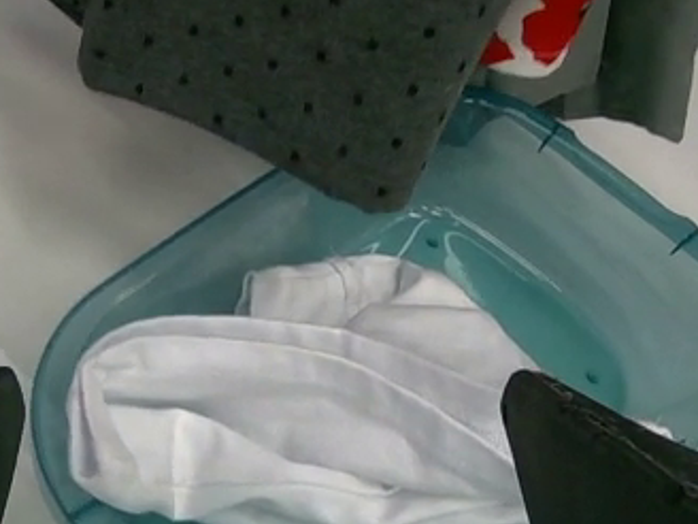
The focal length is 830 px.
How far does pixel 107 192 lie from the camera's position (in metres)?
0.49

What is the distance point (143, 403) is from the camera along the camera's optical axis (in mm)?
338

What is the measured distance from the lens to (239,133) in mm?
364

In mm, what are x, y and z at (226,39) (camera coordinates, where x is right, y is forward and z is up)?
(-51, 342, 92)

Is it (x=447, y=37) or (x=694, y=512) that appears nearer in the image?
(x=694, y=512)

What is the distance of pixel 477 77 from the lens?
0.52 m

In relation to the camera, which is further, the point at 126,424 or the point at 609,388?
the point at 609,388

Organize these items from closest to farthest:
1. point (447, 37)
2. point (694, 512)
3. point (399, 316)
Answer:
point (694, 512) → point (447, 37) → point (399, 316)

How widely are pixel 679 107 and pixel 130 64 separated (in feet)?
1.03

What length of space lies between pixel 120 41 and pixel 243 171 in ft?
0.61

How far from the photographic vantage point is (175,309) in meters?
0.40

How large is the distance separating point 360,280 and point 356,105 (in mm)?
153

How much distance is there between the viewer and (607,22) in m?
0.49

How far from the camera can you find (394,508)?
1.136ft

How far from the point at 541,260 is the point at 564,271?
1.6 cm

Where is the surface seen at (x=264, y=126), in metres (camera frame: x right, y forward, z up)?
(-0.037, 0.359, 0.058)

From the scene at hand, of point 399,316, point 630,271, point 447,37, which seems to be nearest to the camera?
point 447,37

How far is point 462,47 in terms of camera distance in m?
0.33

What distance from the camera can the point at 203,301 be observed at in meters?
0.42

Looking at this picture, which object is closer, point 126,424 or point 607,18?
point 126,424

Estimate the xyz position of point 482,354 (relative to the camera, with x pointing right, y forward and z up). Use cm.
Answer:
(6.8, 43.4, -4.8)

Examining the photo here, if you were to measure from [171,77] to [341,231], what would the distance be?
177 millimetres

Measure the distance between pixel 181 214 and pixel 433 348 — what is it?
17.4 centimetres
